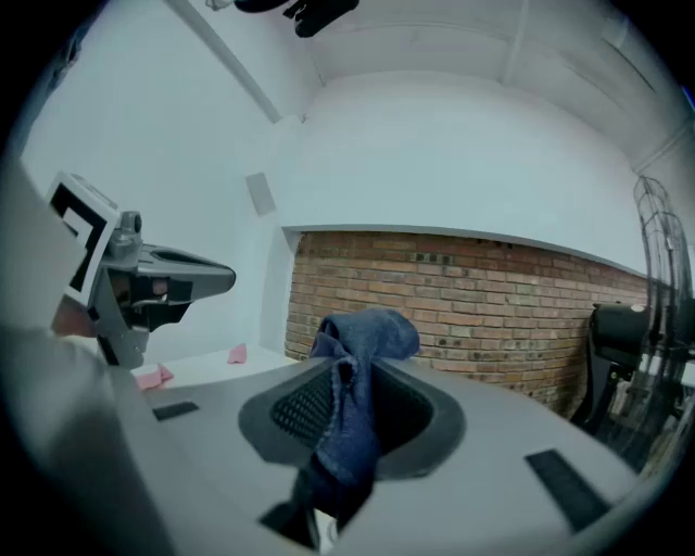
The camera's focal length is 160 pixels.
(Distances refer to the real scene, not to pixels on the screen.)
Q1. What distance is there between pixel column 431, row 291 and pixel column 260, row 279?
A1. ~87.5 cm

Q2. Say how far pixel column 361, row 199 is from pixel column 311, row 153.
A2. ~50.9 cm

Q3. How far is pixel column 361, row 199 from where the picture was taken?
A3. ~74.4 cm

